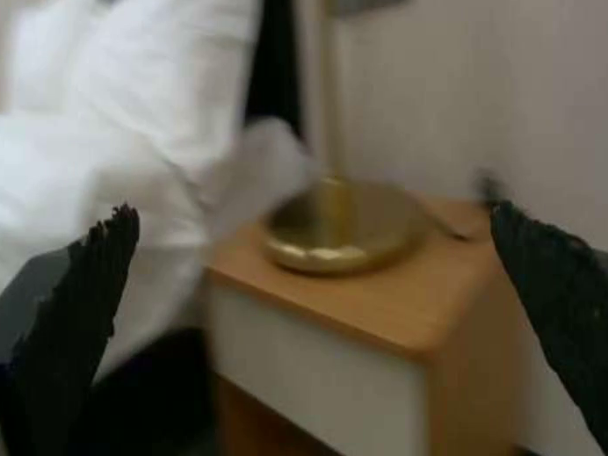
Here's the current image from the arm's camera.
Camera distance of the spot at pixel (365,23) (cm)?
It's roughly 80.8 cm from the lens.
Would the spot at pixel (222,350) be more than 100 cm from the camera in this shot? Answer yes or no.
No.
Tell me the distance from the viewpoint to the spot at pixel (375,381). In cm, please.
I'd estimate 45.7 cm.
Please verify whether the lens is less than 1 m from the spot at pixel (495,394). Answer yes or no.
Yes.
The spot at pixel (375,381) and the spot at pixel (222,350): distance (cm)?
Estimated: 28.3 cm.
